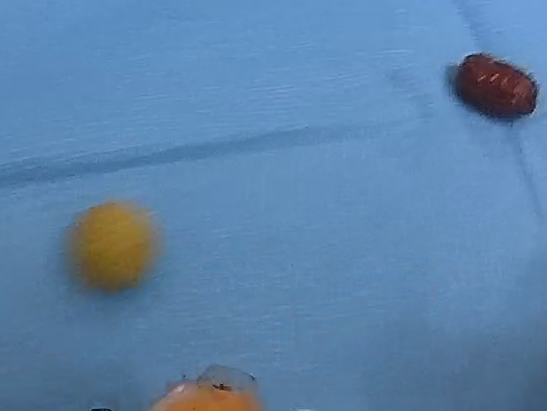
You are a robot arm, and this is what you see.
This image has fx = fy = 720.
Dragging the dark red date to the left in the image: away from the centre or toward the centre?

Toward the centre.

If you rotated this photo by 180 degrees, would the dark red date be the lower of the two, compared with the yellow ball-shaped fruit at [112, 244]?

Yes.

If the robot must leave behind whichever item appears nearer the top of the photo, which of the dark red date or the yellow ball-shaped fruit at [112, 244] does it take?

The yellow ball-shaped fruit.

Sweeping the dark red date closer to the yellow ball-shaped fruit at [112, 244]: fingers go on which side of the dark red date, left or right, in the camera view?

Right.

